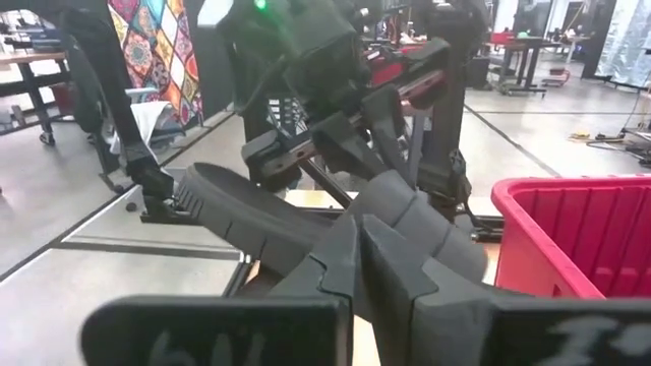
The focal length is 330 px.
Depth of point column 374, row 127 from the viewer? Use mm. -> 249mm
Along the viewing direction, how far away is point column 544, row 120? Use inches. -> 170.3in
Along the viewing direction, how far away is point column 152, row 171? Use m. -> 0.657m
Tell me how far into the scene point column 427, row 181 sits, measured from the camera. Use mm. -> 620mm
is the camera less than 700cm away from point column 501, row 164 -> yes
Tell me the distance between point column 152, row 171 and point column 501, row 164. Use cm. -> 314.4cm
